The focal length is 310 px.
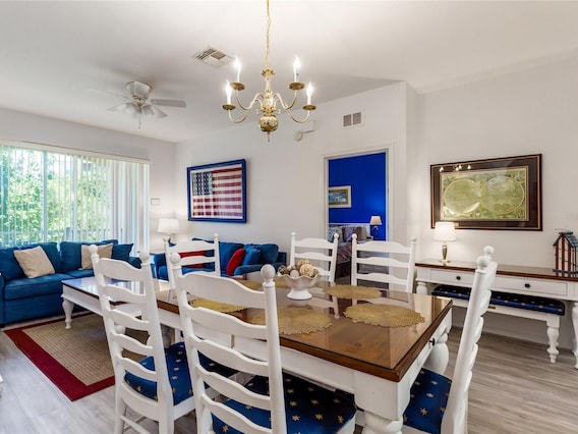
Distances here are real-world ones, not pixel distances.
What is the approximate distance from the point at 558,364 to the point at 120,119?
18.7 feet

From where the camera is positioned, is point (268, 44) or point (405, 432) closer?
point (405, 432)

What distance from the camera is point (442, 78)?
3.35m

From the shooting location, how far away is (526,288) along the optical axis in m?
2.73

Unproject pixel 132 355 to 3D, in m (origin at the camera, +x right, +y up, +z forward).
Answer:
(-1.38, -1.22, 2.70)

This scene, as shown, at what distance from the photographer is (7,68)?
292 cm

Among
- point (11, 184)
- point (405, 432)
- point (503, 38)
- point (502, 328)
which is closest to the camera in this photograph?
point (405, 432)

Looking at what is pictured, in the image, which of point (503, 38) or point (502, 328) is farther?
point (502, 328)

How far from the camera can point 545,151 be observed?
9.78ft

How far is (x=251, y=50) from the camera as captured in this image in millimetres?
2657

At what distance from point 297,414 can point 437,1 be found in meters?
2.55

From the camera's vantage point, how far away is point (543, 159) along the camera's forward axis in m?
2.99

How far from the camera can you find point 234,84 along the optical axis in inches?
67.4

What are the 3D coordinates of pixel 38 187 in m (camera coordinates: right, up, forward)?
(-3.62, 0.42, 4.36)

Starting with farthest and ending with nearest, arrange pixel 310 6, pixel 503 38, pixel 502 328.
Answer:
pixel 502 328, pixel 503 38, pixel 310 6

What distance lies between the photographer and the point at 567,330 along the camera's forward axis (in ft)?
9.51

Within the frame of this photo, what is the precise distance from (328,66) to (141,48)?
1661 millimetres

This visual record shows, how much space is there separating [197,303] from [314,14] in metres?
2.07

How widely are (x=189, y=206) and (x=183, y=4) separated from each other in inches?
160

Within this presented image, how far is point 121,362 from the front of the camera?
144 cm

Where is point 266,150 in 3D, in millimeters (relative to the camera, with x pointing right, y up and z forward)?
(-342, 974, 4564)

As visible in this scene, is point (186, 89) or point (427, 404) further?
point (186, 89)

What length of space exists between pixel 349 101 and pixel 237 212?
2.34 metres
